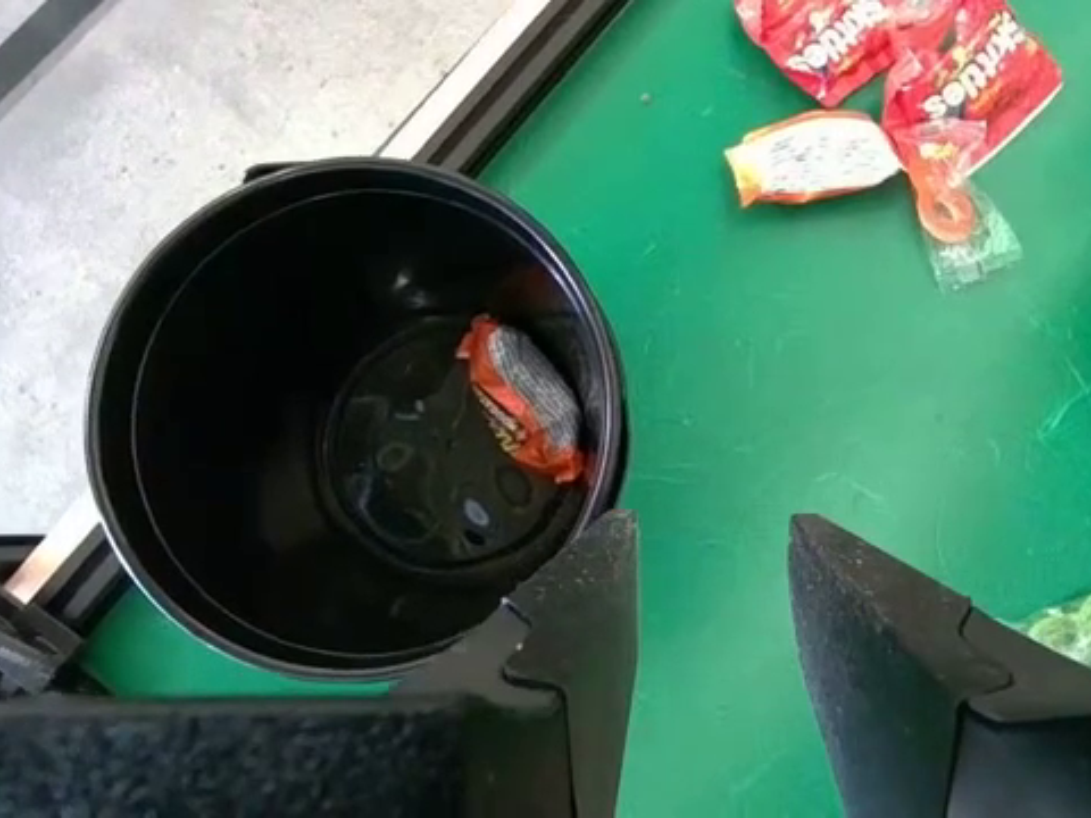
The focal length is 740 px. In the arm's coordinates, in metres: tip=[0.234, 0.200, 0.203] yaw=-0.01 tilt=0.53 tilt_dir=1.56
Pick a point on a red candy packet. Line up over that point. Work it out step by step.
Red candy packet: at (821, 37)
Going straight down, the gripper lands at: (676, 548)
Gap right in the picture ≈ 0.067 m
Gap up in the picture ≈ 0.229 m
Picture right, in the arm's axes = (cos(yaw), sin(yaw)) = (cos(-0.01), sin(-0.01)) = (1.000, -0.010)
Picture up, in the arm's axes = (-sin(yaw), cos(yaw)) = (0.010, 1.000)
Move = gap right × picture right + gap up × picture up = 0.067 × (1.000, -0.010) + 0.229 × (0.010, 1.000) = (0.069, 0.228) m
New position = tip + move = (0.234, 0.200) + (0.069, 0.228) = (0.303, 0.428) m
Length of the move = √(0.069² + 0.228²) = 0.238 m
Lined up to begin with (within 0.02 m)? 0.238 ≥ 0.02, so no
